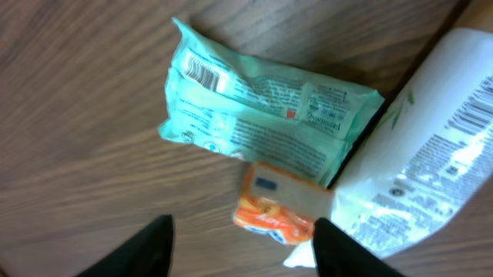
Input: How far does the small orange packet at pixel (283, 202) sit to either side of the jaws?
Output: Should be 2.4 cm right.
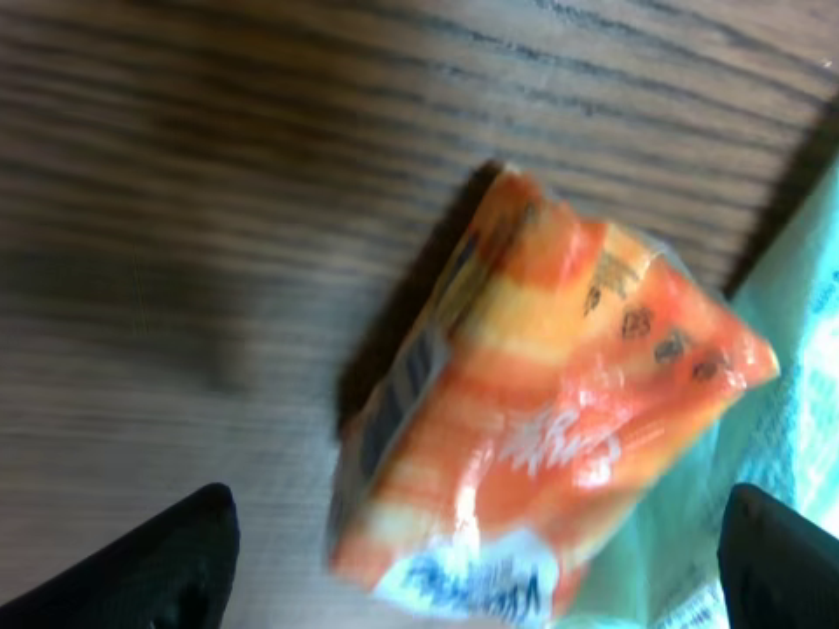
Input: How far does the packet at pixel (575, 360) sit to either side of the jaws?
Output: Should be 1.6 cm right.
